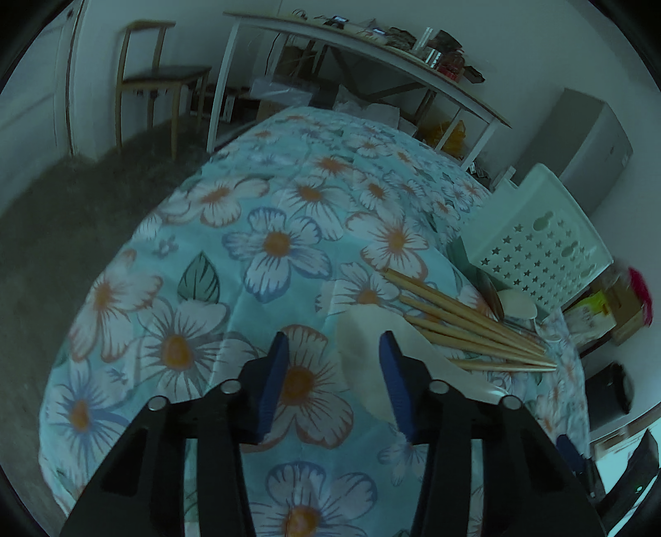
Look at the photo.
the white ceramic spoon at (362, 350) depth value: 12.3 cm
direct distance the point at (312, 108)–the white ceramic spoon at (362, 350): 46.8 cm
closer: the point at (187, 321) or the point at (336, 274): The point at (187, 321)
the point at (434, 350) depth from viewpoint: 14.2 cm
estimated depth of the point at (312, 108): 41.2 cm
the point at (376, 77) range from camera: 142.8 cm
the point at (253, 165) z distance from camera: 21.2 cm
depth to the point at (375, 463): 9.9 cm
